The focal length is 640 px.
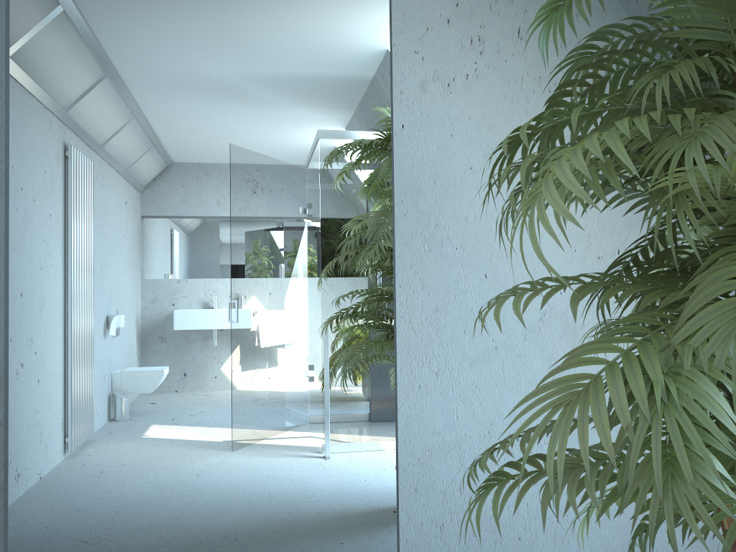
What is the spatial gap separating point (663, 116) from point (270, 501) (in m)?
1.51

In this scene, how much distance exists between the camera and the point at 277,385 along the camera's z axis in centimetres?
188

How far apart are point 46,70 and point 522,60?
1.42 m

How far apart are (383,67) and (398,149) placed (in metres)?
0.26

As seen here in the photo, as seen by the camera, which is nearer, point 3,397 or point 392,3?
point 3,397

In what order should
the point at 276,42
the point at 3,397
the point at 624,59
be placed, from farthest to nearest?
the point at 624,59 → the point at 276,42 → the point at 3,397

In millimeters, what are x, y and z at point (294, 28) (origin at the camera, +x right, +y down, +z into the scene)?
(-223, -748, 1926)

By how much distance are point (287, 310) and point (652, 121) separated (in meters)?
1.13

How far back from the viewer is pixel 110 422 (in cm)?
180

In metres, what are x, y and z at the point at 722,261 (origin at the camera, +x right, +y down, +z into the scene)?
(0.45, -0.02, 0.80)

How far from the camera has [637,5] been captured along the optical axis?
2.04 m

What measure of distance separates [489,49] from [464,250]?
0.64 m

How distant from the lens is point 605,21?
209 centimetres

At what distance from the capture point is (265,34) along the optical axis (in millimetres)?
1909

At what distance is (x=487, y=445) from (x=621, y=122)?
140 cm

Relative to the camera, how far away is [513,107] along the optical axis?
6.64 ft

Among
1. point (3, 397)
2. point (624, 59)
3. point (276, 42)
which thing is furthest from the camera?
point (624, 59)

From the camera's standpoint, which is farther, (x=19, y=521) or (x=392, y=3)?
(x=392, y=3)

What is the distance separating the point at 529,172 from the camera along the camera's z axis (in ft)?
3.54

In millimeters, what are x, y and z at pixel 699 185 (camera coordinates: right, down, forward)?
(435, -119, 836)

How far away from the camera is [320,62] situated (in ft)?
6.35

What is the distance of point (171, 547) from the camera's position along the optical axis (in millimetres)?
1817

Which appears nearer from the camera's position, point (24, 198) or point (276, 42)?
point (24, 198)
